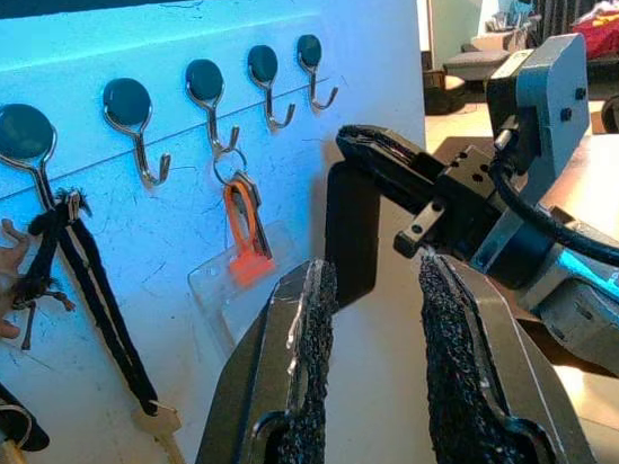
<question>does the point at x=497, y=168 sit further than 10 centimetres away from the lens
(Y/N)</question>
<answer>Y</answer>
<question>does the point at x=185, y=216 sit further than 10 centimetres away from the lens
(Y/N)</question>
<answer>Y</answer>
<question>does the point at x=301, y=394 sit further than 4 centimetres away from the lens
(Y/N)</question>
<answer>Y</answer>
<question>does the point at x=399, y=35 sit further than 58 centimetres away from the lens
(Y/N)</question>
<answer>N</answer>
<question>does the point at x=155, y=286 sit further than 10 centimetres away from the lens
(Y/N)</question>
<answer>Y</answer>
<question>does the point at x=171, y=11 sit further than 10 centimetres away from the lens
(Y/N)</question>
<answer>Y</answer>
